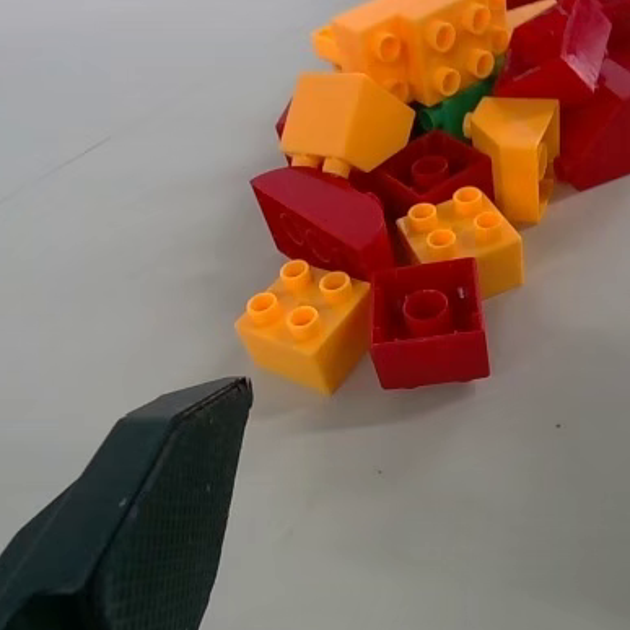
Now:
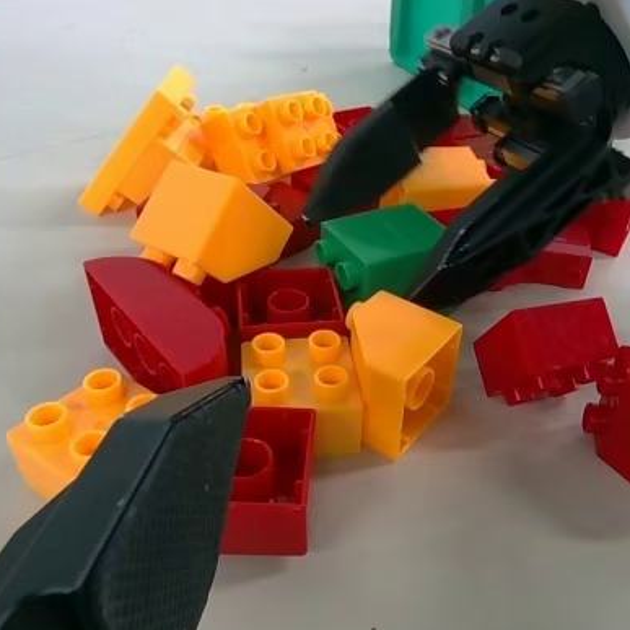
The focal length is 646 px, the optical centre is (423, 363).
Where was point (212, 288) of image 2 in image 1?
[359, 178]
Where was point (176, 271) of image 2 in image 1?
[326, 169]
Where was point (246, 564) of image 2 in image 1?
[442, 393]
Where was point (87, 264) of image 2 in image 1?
[253, 181]
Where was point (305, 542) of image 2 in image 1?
[487, 364]
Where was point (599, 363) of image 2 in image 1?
moved
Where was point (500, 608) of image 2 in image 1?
out of view
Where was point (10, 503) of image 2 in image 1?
hidden
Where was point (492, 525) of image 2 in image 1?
out of view
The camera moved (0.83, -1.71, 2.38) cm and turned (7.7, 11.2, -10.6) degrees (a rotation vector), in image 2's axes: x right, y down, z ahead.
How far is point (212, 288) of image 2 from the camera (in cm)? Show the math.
Match in image 1: (359, 178)
Lens distortion: small
With the camera's turn undone = (359, 178) rotated by (-7.7, -11.2, 10.6) degrees = (260, 244)
Parallax in x = 260 − 212 = 48 px
Pixels from centre = 260 − 423 = -163 px
Depth = (focal length × move right − pixels from centre × move ahead) ÷ parallax = (646 × 0.83 − (-163) × 2.38) ÷ 48 = (536.18 − (-387.94)) ÷ 48 = 924.12 ÷ 48 = 19.3 cm
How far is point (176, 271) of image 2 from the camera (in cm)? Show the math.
Match in image 1: (326, 169)
Lens distortion: small
With the camera's turn undone = (326, 169) rotated by (-7.7, -11.2, 10.6) degrees = (228, 228)
Parallax in x = 228 − 176 = 52 px
Pixels from centre = 228 − 423 = -195 px
Depth = (focal length × move right − pixels from centre × move ahead) ÷ parallax = (646 × 0.83 − (-195) × 2.38) ÷ 52 = (536.18 − (-464.1)) ÷ 52 = 1000.28 ÷ 52 = 19.2 cm
